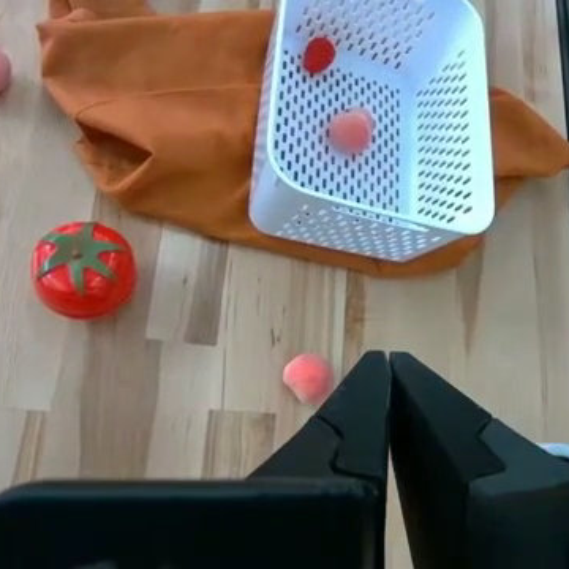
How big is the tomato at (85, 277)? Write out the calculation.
Actual span ≈ 5.2 cm
Opposite edges: (72, 224), (95, 316)
Apparent span = √((95 - 72)² + (316 - 224)²) = 95 px
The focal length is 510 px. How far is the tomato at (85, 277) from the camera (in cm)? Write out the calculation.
Depth = focal length · actual span / apparent span = 510 · 5.2 / 95 = 27.9 cm
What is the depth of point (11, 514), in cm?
3.5
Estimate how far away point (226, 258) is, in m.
0.351
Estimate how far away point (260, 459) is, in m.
0.330
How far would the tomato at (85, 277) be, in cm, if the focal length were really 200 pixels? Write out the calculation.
Depth = focal length · actual span / apparent span = 200 · 5.2 / 95 = 10.9 cm
